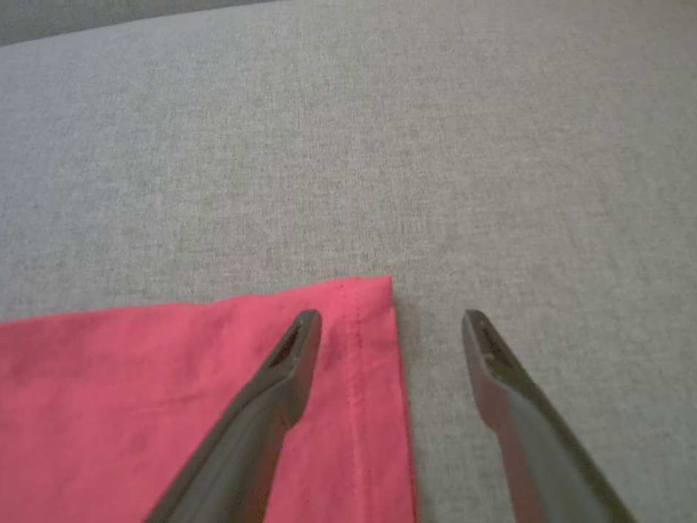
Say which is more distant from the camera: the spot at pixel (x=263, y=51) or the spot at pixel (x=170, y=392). spot at pixel (x=263, y=51)
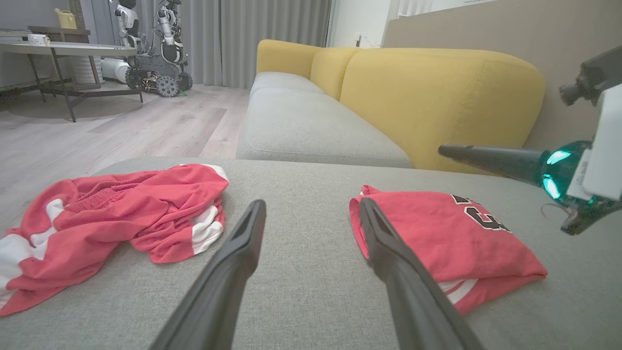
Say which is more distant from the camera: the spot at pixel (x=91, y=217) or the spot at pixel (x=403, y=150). spot at pixel (x=403, y=150)
